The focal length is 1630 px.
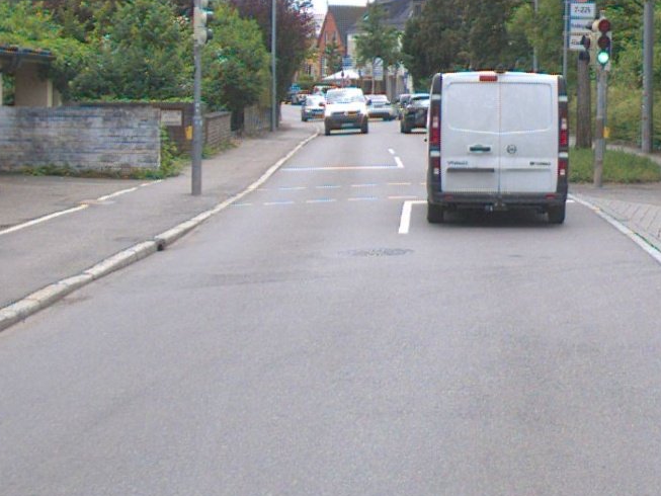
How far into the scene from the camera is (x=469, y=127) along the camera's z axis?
67.5 feet

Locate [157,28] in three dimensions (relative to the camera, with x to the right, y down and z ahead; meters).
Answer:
(-4.45, -5.44, 43.44)

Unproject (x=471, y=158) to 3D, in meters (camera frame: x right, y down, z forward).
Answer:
(1.76, -1.07, 20.58)

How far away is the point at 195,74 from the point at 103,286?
30.5m

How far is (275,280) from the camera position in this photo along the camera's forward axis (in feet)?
51.8

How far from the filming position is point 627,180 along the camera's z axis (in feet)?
105

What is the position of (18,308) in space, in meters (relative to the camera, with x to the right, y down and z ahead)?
(-2.47, 0.44, 13.78)

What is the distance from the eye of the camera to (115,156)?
33.0 metres

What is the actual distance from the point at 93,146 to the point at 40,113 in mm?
1187

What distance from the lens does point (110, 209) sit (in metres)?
24.7

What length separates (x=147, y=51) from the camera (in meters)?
43.3

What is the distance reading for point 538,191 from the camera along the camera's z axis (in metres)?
20.6

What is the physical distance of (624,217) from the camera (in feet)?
74.7

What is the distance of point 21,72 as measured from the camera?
1496 inches
